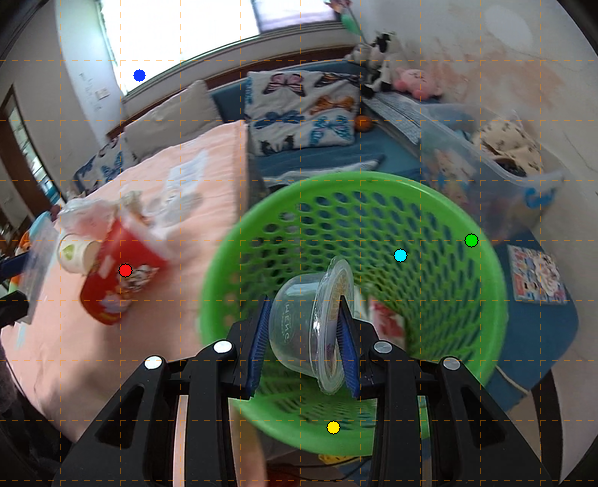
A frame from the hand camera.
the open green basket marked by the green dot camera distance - 18.1 centimetres.
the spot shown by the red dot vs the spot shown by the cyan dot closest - The spot shown by the red dot.
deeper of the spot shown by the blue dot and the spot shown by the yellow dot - The spot shown by the blue dot.
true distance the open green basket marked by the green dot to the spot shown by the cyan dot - 12.0 centimetres.
